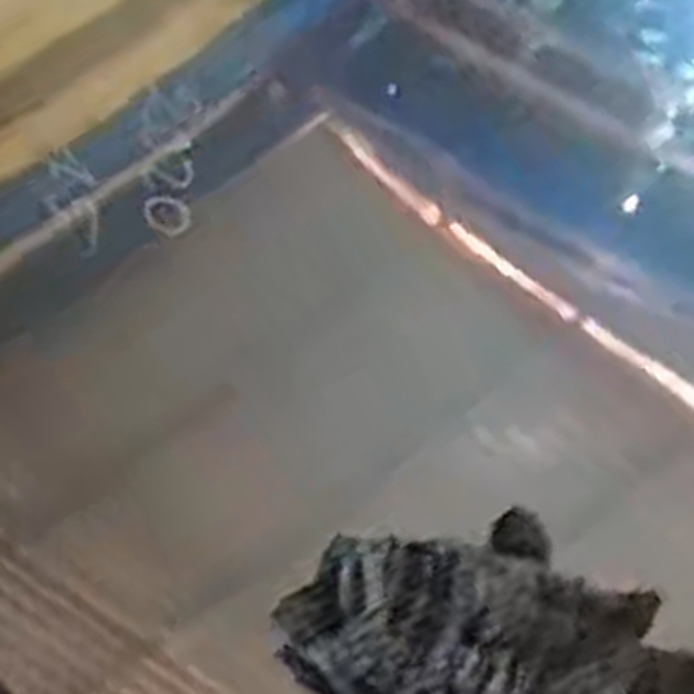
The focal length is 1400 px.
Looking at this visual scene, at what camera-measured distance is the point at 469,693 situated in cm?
65.2

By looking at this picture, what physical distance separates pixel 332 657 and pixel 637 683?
150 mm

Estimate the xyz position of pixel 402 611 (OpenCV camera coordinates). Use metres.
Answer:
(0.027, 0.127, 0.665)

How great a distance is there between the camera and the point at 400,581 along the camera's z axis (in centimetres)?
67.0

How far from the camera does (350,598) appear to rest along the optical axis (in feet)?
2.223

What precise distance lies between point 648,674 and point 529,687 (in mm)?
64

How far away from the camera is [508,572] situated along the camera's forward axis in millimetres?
692

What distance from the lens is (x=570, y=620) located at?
68.7cm

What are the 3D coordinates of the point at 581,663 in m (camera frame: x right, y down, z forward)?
(0.115, 0.155, 0.678)

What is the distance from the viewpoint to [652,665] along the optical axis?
0.686 m

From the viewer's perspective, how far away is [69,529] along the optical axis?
250.3 cm

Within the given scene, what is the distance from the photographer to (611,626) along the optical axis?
693 millimetres

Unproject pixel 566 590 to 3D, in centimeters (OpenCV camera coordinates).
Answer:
(11.0, 12.2, 69.6)

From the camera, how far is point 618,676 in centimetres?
68.0
